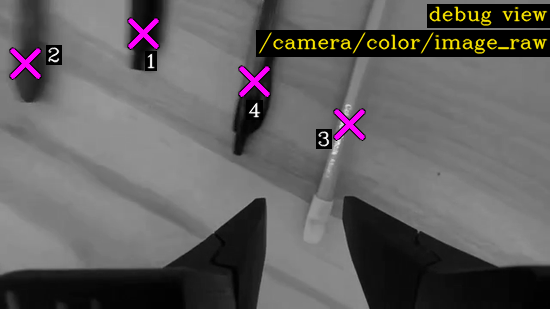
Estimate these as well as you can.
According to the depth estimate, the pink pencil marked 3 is 13.2 cm from the camera.
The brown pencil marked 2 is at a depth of 13.8 cm.
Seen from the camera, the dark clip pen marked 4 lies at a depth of 13.2 cm.
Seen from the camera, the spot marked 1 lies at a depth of 13.1 cm.
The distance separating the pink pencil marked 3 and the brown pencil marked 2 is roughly 16.3 cm.
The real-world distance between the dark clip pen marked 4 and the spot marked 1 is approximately 5.8 cm.
